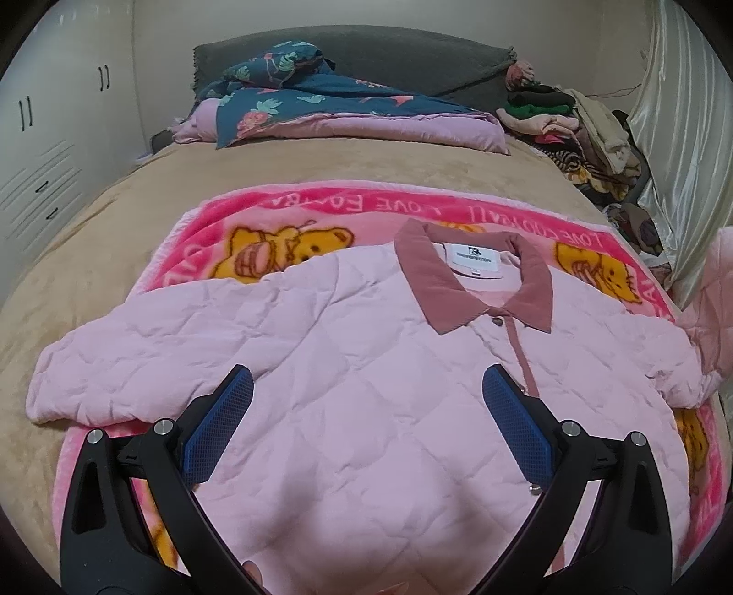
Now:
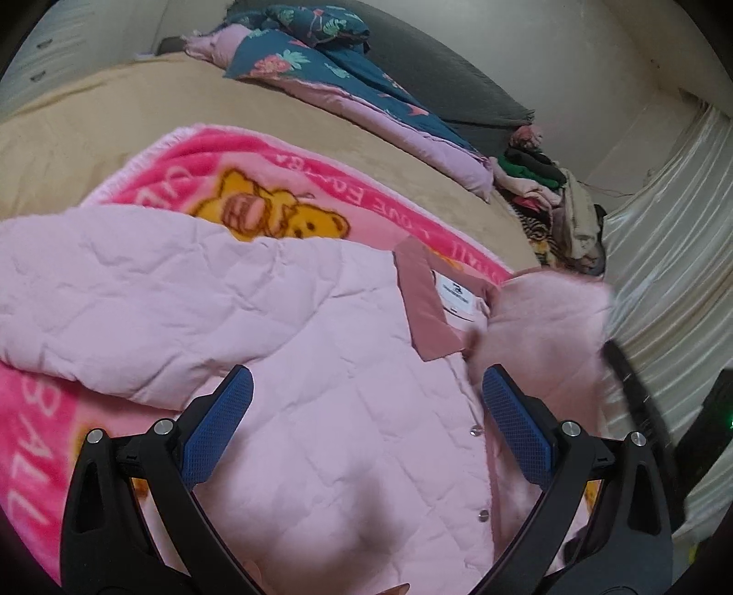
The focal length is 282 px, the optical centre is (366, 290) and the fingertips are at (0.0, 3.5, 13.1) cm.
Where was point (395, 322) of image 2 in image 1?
[402, 306]
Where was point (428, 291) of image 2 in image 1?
[432, 265]
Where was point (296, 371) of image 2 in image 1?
[301, 375]
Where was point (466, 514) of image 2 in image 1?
[507, 489]
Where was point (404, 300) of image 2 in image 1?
[409, 281]
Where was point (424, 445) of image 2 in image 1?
[447, 420]
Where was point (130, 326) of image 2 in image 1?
[166, 372]
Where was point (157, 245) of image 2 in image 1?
[179, 311]
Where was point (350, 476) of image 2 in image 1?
[359, 462]
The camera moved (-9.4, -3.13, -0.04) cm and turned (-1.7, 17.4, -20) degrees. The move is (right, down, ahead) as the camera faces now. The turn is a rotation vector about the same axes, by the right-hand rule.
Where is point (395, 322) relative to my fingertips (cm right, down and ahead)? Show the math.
In image 1: (402, 306)
Lens distortion: small
Without the rotation = (402, 306) rotated by (1.7, -17.4, 20) degrees = (311, 294)
Shift in x = 311 - 395 = -84 px
Pixels from centre = 311 - 366 = -55 px
Depth = (focal length * move right - pixels from centre * move ahead) / shift = (282 * (-9.4) - (-55) * (-0.04)) / (-84) = (-2650.8 - 2.2) / (-84) = -2653 / (-84) = 31.6 cm
Right of the camera = (x - centre x) * depth / focal length = (395 - 366) * 31.6 / 282 = 3.2 cm
Down from the camera = (y - centre y) * depth / focal length = (322 - 290) * 31.6 / 282 = 3.6 cm
Offset = (right, down, depth) - fingertips = (3.2, 3.6, 31.6) - (0.0, 3.5, 13.1) = (3.2, 0.1, 18.5) cm
If I closed now, would that point be between the fingertips? no
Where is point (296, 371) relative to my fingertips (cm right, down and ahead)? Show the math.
In image 1: (301, 375)
Lens distortion: small
Without the rotation = (301, 375) rotated by (1.7, -17.4, 20) degrees = (174, 330)
Shift in x = 174 - 296 = -122 px
Pixels from centre = 174 - 366 = -192 px
Depth = (focal length * move right - pixels from centre * move ahead) / shift = (282 * (-9.4) - (-192) * (-0.04)) / (-122) = (-2650.8 - 7.68) / (-122) = -2658.48 / (-122) = 21.8 cm
Right of the camera: about -5.7 cm
Down from the camera: about 6.6 cm
Offset = (right, down, depth) - fingertips = (-5.7, 6.6, 21.8) - (0.0, 3.5, 13.1) = (-5.7, 3.1, 8.7) cm
If I closed now, would that point be between the fingertips? no
